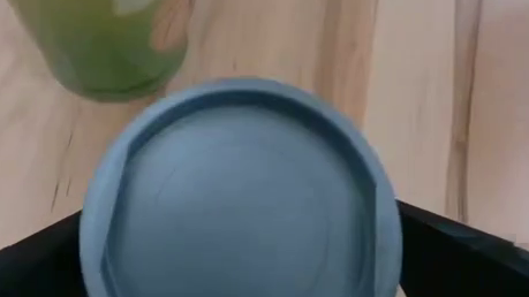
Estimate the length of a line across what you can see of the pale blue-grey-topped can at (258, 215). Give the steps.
Physical size ≈ 6.6 cm
Edges: (82, 215), (397, 215)
Size in the image = 397 - 82 = 315 px
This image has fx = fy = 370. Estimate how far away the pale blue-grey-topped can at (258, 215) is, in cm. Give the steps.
Depth = focal length · physical size / size in the image = 370 · 6.6 / 315 = 7.8 cm
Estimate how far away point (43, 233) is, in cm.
8.1
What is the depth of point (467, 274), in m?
0.075
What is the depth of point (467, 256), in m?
0.075
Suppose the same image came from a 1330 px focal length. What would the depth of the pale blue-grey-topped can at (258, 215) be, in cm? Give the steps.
Depth = focal length · physical size / size in the image = 1330 · 6.6 / 315 = 27.9 cm
